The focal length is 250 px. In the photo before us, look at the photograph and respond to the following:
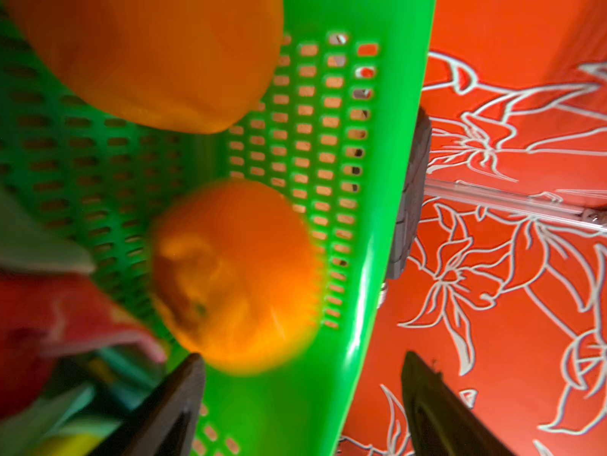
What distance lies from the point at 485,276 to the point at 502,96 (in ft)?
1.570

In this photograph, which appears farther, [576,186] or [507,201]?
[507,201]

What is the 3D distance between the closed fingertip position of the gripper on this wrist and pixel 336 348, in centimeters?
5.8

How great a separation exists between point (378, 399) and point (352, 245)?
75.5cm

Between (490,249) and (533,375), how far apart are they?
0.261 m

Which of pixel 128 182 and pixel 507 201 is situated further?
pixel 507 201

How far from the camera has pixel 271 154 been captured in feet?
0.412

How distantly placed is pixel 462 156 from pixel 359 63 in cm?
45.9

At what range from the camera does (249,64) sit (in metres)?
0.078

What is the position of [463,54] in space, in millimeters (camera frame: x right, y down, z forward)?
(149, -151, 234)

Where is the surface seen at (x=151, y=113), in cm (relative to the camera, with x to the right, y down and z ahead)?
(-4.4, -3.1, 7.3)

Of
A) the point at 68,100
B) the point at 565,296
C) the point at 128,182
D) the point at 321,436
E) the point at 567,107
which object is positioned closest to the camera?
the point at 68,100

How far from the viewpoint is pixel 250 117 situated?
122 mm

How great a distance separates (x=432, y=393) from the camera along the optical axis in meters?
0.075

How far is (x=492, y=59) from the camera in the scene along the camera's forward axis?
0.231 m

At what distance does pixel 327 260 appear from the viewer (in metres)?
0.134

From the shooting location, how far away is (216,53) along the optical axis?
0.068 meters

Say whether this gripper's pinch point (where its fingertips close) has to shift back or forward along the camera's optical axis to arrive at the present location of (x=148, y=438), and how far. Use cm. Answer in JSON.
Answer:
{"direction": "back", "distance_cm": 3.1}

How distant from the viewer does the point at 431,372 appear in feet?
0.275

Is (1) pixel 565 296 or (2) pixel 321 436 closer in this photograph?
(2) pixel 321 436

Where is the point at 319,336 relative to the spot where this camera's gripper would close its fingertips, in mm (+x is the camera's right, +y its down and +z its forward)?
(11, 11, 54)

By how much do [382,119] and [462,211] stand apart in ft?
2.191

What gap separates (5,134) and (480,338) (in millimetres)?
793

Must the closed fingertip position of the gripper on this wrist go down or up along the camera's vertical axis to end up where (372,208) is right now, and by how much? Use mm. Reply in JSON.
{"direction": "up", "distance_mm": 56}

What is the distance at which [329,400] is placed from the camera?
15.0 centimetres

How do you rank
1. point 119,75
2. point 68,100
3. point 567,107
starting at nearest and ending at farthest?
point 119,75 < point 68,100 < point 567,107

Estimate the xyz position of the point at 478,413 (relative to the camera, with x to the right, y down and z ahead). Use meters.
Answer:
(0.406, 0.401, 0.610)
